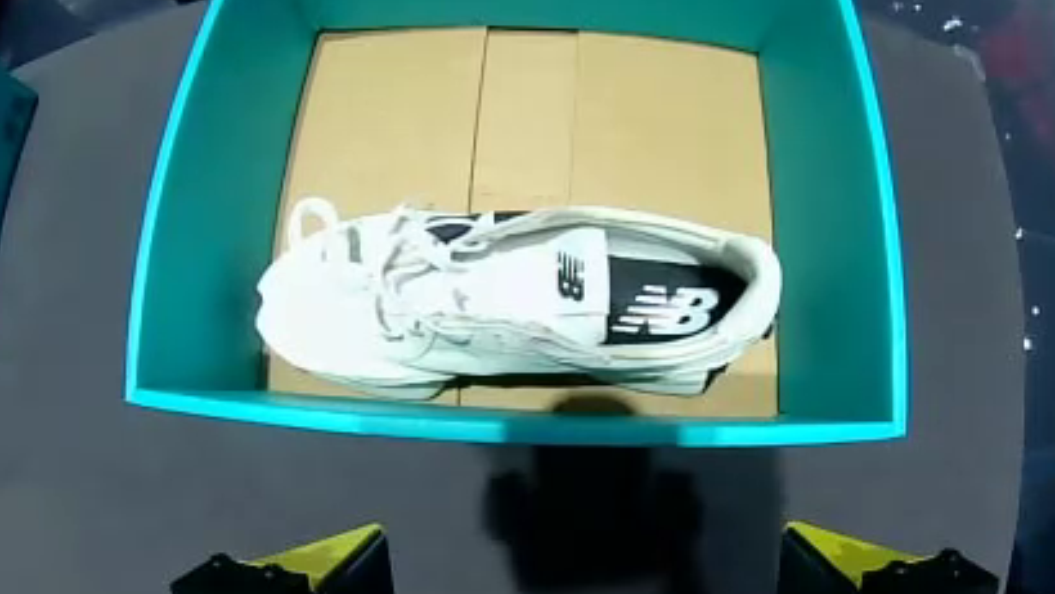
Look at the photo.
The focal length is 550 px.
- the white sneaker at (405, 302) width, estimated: 8 cm
